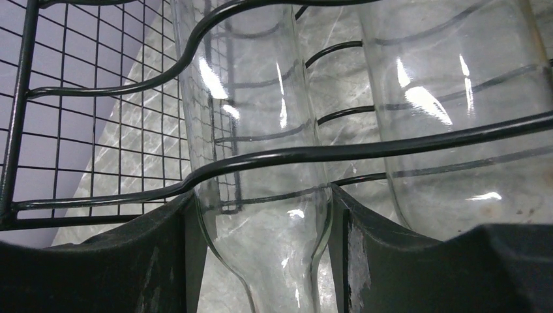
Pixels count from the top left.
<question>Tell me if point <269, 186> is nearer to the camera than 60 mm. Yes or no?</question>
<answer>no</answer>
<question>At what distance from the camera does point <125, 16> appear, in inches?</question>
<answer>11.0 in</answer>
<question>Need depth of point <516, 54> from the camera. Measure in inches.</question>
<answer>5.6 in</answer>
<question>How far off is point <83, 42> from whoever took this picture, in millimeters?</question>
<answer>263 mm</answer>
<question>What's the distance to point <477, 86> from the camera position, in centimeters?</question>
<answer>14.8 cm</answer>
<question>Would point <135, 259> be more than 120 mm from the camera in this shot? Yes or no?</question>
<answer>no</answer>
